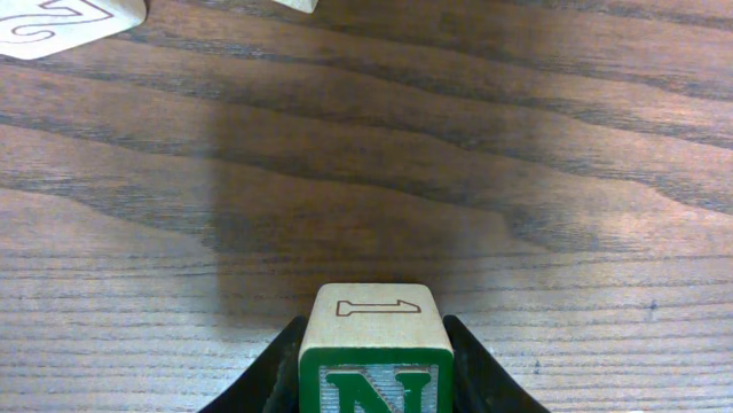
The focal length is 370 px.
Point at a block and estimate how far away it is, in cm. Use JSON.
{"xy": [375, 360], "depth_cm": 6.9}
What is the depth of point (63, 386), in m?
0.098
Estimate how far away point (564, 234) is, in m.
0.102
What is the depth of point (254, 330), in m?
0.100
